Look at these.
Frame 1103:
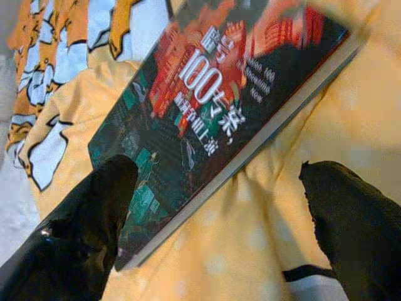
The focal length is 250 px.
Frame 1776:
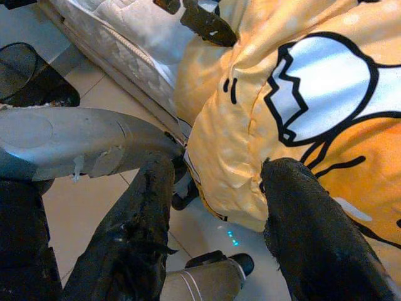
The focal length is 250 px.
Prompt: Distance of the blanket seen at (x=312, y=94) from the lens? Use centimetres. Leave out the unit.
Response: 22.3

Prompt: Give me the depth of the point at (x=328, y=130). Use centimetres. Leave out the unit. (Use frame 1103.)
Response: 13.3

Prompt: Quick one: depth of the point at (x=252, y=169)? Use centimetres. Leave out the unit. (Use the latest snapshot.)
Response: 29.0

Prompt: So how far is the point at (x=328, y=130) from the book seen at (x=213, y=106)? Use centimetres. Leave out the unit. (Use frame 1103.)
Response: 6.7

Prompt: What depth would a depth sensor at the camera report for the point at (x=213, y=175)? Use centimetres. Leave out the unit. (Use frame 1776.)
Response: 33.9

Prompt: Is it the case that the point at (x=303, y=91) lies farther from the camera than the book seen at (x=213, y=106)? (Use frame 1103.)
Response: no

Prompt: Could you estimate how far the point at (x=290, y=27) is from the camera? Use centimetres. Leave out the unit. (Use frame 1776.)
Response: 22.5

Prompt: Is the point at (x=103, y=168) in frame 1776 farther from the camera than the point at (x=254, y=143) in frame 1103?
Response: yes

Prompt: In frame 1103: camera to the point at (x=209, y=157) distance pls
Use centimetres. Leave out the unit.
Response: 15.4

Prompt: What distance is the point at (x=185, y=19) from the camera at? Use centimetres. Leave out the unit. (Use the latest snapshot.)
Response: 26.2

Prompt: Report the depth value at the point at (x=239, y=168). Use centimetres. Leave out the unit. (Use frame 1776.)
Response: 29.8

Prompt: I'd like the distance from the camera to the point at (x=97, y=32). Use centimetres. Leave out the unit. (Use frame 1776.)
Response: 59.7

